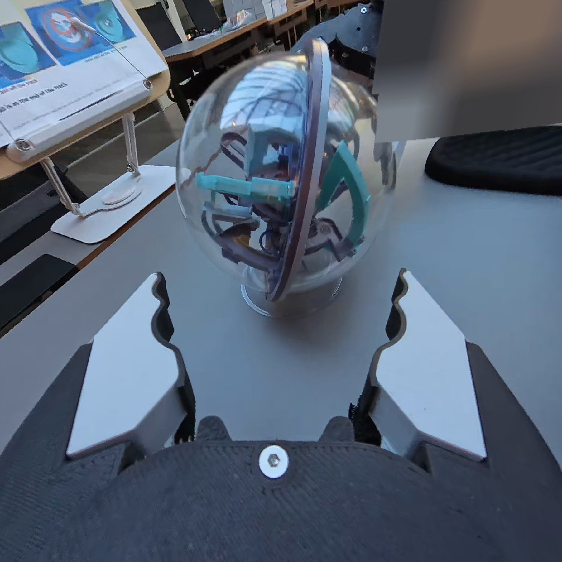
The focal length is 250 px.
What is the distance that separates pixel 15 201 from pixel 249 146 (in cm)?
128.6

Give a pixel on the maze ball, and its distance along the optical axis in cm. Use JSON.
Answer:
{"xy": [280, 188], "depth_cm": 12.6}

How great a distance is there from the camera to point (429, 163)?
0.327 meters

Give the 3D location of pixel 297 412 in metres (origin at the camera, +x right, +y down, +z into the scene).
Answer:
(0.013, 0.097, 0.181)

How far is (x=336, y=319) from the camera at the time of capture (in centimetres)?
22.4

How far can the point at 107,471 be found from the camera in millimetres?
51

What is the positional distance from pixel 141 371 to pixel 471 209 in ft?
1.118

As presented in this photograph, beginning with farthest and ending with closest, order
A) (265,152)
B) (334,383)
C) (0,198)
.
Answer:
(0,198) → (334,383) → (265,152)

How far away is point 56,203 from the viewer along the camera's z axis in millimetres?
1060

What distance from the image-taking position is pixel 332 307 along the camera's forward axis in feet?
0.764

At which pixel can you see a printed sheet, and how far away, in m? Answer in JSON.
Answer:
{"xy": [56, 68], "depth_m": 0.315}

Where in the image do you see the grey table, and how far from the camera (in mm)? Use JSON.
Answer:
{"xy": [468, 262], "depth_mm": 234}

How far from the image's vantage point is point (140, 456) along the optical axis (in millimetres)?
61

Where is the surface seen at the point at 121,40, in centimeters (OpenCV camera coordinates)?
(-22.6, -34.1, 36.6)

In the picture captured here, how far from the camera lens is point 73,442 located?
57 mm

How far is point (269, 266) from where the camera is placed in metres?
0.147

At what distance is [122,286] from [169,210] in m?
0.158

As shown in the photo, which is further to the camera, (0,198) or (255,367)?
(0,198)

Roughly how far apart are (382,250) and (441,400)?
0.222 m

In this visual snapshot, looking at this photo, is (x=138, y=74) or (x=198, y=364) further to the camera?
(x=138, y=74)
